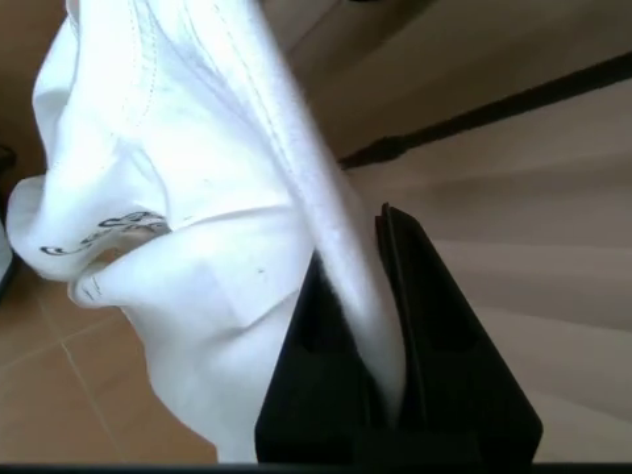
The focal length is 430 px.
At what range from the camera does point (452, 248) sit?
925 mm

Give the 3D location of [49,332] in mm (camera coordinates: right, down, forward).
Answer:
(-628, 225, 1030)

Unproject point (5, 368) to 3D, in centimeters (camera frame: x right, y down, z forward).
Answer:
(-70.3, 29.8, 99.3)

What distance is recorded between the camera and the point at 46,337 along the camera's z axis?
1.03m

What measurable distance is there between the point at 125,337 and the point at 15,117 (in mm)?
602

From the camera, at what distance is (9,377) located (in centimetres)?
99.5

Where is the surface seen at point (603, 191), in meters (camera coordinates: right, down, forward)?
(0.413, -0.065, 0.587)

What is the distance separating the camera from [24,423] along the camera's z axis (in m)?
1.01

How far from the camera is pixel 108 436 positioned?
108.1cm

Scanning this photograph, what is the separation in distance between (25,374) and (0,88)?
0.68 m

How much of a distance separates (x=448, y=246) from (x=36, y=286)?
95.8 cm

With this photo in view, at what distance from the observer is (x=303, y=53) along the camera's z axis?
45.04 inches

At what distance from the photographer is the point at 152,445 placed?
1.13m

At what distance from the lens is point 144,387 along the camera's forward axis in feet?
3.69

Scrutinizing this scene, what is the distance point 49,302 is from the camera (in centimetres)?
103.2

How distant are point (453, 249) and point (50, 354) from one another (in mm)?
968

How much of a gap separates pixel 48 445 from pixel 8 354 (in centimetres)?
23.6
